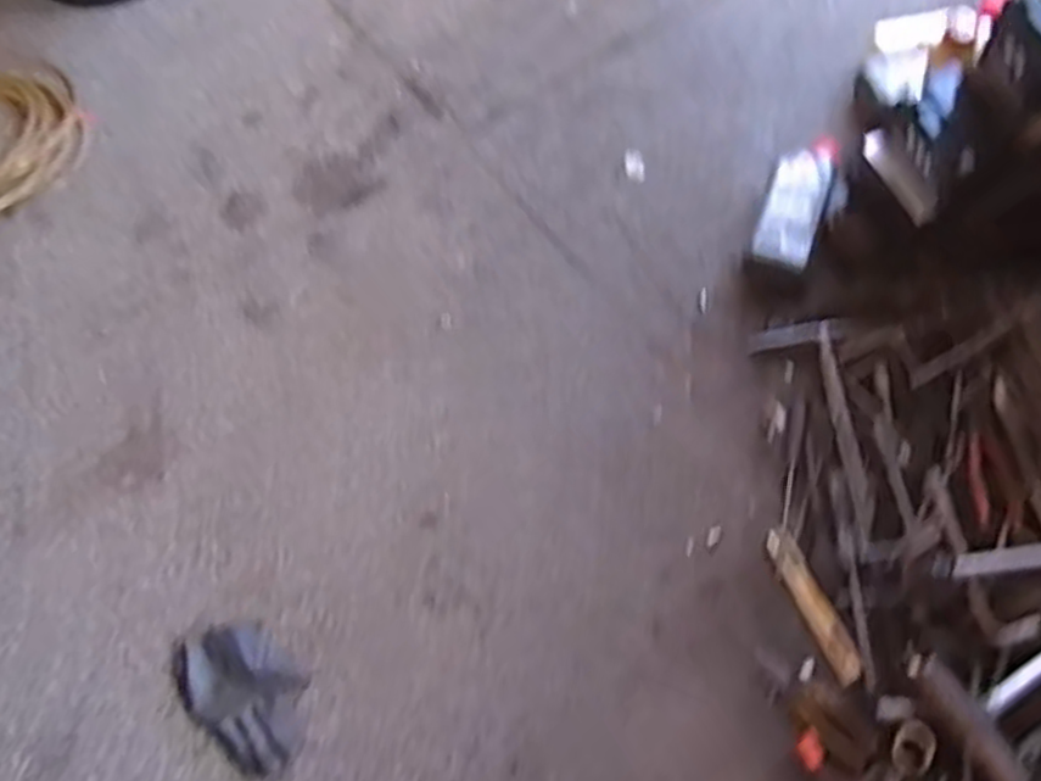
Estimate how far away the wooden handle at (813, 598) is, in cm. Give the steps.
Edge pixels: (769, 530), (857, 682)
Physical size ≈ 20.8 cm
Size in pixels = sqrt((857 - 769)^2 + (682 - 530)^2) = 176 px
Focal length ≈ 920 px
Distance = focal length * physical size / size in pixels = 920 * 20.8 / 176 = 108.7 cm
